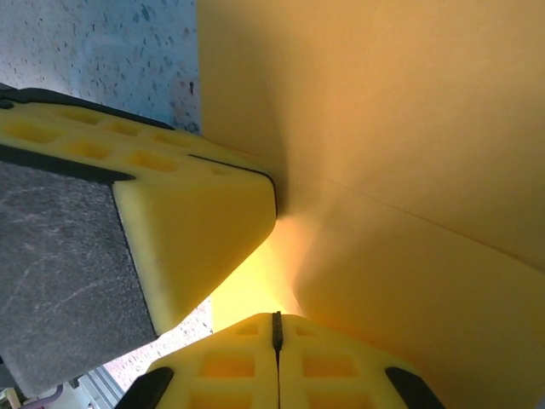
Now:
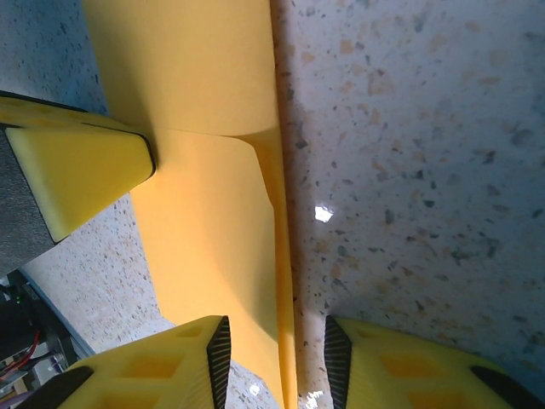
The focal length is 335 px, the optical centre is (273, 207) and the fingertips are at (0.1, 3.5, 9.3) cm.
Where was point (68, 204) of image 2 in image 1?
[183, 287]
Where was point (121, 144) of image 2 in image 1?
[254, 197]
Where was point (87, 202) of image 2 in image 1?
[203, 281]
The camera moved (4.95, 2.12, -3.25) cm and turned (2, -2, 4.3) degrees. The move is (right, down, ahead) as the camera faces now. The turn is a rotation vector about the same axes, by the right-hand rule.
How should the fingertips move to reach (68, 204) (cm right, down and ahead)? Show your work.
In image 1: (183, 287)
Lens distortion: small
Without the rotation = (183, 287) rotated by (-2, 2, -4.3) degrees = (201, 305)
Shift in x = 201 - 68 = 133 px
Pixels from centre = 201 - 273 = -72 px
Depth = (focal length × move right - pixels from centre × move ahead) / shift = (335 × 4.95 - (-72) × (-3.25)) / 133 = (1658.25 - 234) / 133 = 1424.25 / 133 = 10.7 cm
Right of the camera = (x - centre x) × depth / focal length = (68 - 273) × 10.7 / 335 = -6.5 cm
Down from the camera = (y - centre y) × depth / focal length = (204 - 207) × 10.7 / 335 = -0.1 cm
Offset = (right, down, depth) - fingertips = (-6.5, -0.1, 10.7) - (0.1, 3.5, 9.3) = (-6.6, -3.6, 1.4) cm
Would the fingertips close on that exact spot? no
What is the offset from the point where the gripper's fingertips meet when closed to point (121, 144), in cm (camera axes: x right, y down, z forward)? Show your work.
In image 1: (254, 197)
Lens distortion: small
Without the rotation = (254, 197) rotated by (-2, 2, -4.3) degrees = (265, 210)
Shift in x = 265 - 121 = 144 px
Pixels from centre = 265 - 273 = -8 px
Depth = (focal length × move right - pixels from centre × move ahead) / shift = (335 × 4.95 - (-8) × (-3.25)) / 144 = (1658.25 - 26) / 144 = 1632.25 / 144 = 11.3 cm
Right of the camera = (x - centre x) × depth / focal length = (121 - 273) × 11.3 / 335 = -5.1 cm
Down from the camera = (y - centre y) × depth / focal length = (144 - 207) × 11.3 / 335 = -2.1 cm
Offset = (right, down, depth) - fingertips = (-5.1, -2.1, 11.3) - (0.1, 3.5, 9.3) = (-5.2, -5.6, 2.0) cm
Would the fingertips close on that exact spot? no
